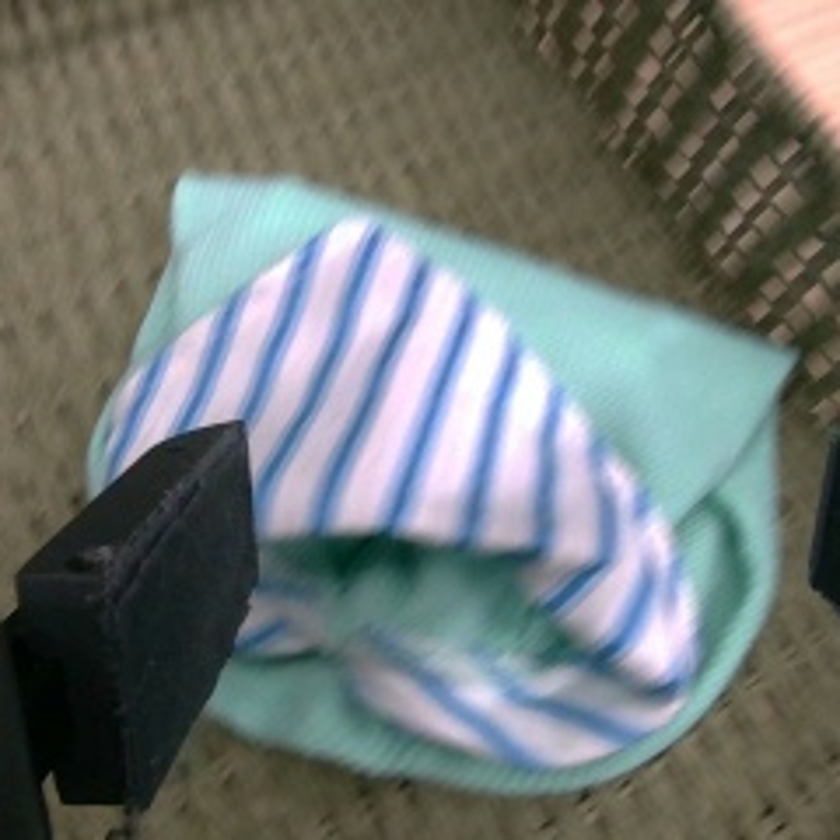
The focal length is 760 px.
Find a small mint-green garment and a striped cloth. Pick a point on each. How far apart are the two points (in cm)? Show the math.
Small mint-green garment: pixel (673, 379), depth ≈ 19.8 cm
Striped cloth: pixel (470, 467), depth ≈ 15.6 cm
Gap across the image ≈ 5.7 cm
Depth gap = 19.8 - 15.6 = 4.2 cm
Total distance = √(gap across the image² + depth gap²) = √(5.7² + 4.2²) = 7.1 cm
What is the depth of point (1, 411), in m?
0.197
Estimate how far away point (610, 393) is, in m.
0.194
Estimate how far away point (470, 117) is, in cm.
24.3
